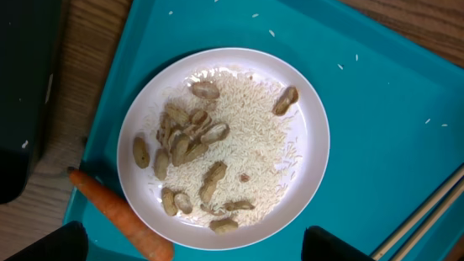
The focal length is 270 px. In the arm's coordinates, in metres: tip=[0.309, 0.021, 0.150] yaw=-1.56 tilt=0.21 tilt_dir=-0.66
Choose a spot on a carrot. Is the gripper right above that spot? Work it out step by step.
Carrot: at (153, 245)
Spot straight below the gripper: (173, 131)
Error right in the image ≈ -0.020 m
Error up in the image ≈ -0.102 m
Image right, in the arm's axes = (cos(yaw), sin(yaw)) = (cos(-1.56), sin(-1.56)) = (0.011, -1.000)
Image up, in the arm's axes = (-sin(yaw), cos(yaw)) = (1.000, 0.011)
Move = error right * image right + error up * image up = -0.020 * (0.011, -1.000) + (-0.102) * (1.000, 0.011) = (-0.102, 0.019) m
New position = tip + move = (0.309, 0.021) + (-0.102, 0.019) = (0.207, 0.040) m
Length of the move = sqrt((-0.102)^2 + 0.019^2) = 0.104 m
Lined up (within 0.02 m)? 0.104 >= 0.02, so no
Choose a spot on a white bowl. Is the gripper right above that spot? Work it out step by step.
White bowl: at (255, 61)
Spot straight below the gripper: (173, 131)
Error right in the image ≈ 0.069 m
Error up in the image ≈ 0.056 m
Image right, in the arm's axes = (cos(yaw), sin(yaw)) = (cos(-1.56), sin(-1.56)) = (0.011, -1.000)
Image up, in the arm's axes = (-sin(yaw), cos(yaw)) = (1.000, 0.011)
Move = error right * image right + error up * image up = 0.069 * (0.011, -1.000) + 0.056 * (1.000, 0.011) = (0.057, -0.068) m
New position = tip + move = (0.309, 0.021) + (0.057, -0.068) = (0.366, -0.047) m
Length of the move = sqrt(0.057^2 + (-0.068)^2) = 0.089 m
Lined up (within 0.02 m)? 0.089 >= 0.02, so no
